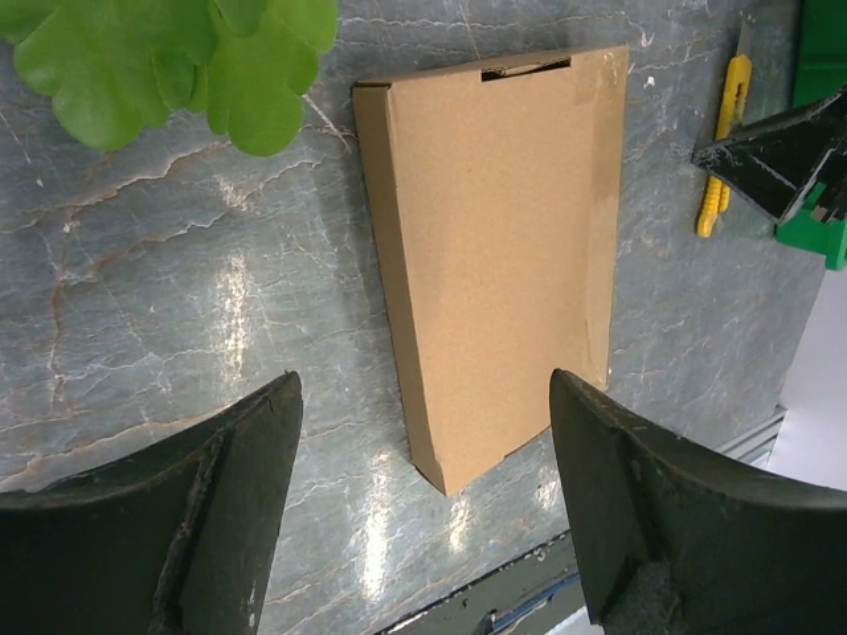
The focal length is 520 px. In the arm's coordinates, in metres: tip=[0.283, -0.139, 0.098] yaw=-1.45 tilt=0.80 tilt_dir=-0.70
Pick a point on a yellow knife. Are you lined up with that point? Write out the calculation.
Yellow knife: at (736, 86)
Spot straight below the gripper: (294, 304)
Error right in the picture ≈ 0.326 m
Error up in the picture ≈ 0.095 m
Picture right, in the arm's axes = (cos(yaw), sin(yaw)) = (cos(-1.45), sin(-1.45)) = (0.121, -0.993)
Picture up, in the arm's axes = (-sin(yaw), cos(yaw)) = (0.993, 0.121)
Move = error right · picture right + error up · picture up = 0.326 · (0.121, -0.993) + 0.095 · (0.993, 0.121) = (0.134, -0.312) m
Target = tip + move = (0.283, -0.139) + (0.134, -0.312) = (0.417, -0.451) m
Distance to move = √(0.134² + (-0.312)²) = 0.340 m
Lined up (within 0.02 m)? 0.340 ≥ 0.02, so no
